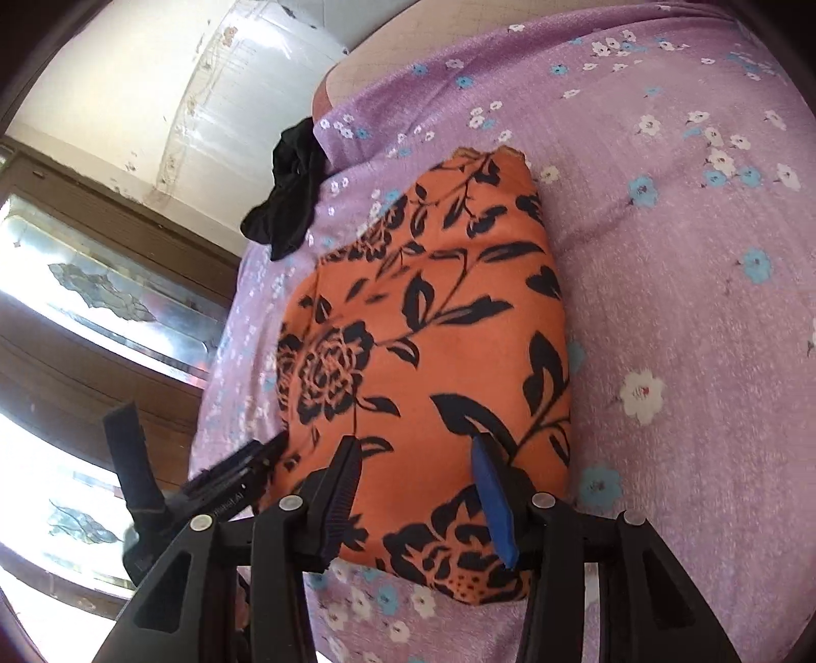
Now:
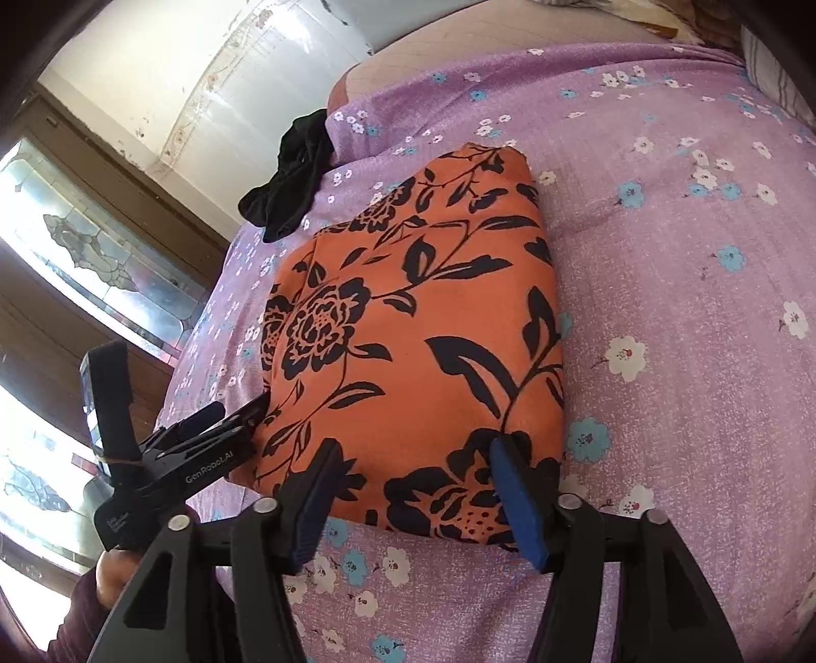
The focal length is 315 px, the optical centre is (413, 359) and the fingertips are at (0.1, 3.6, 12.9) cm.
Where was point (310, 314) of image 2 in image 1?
[319, 358]
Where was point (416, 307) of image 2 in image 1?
[419, 357]
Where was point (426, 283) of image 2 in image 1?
[427, 329]
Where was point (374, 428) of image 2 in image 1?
[385, 483]
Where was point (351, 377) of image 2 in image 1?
[361, 430]
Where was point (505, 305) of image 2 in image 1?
[506, 357]
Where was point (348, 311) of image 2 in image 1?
[354, 357]
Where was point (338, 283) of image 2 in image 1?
[342, 325]
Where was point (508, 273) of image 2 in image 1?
[509, 318]
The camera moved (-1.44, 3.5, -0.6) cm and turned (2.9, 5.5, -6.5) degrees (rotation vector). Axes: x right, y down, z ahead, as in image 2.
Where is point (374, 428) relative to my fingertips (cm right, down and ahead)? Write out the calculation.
Same point in image 1: (385, 483)
Lens distortion: too large to triangulate
Depth by eye ≈ 13.2 cm
Right of the camera = (x - centre x) · depth / focal length = (374 - 413) · 13.2 / 315 = -1.6 cm
Down from the camera = (y - centre y) · depth / focal length = (428 - 359) · 13.2 / 315 = 2.9 cm
From the fingertips = (right, down, depth) - fingertips = (-1.6, 2.9, 13.2) - (0.1, 3.6, 12.9) = (-1.7, -0.7, 0.3) cm
Is that point where the fingertips would close? yes
